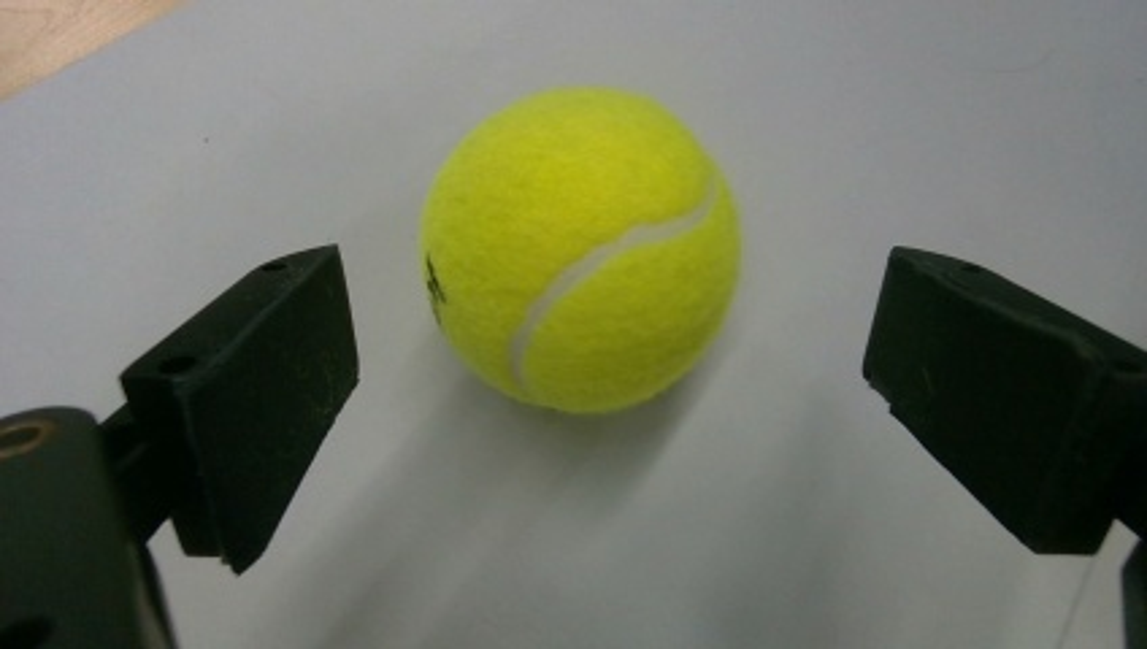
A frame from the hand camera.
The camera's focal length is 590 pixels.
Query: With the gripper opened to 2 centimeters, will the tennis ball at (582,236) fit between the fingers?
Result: No
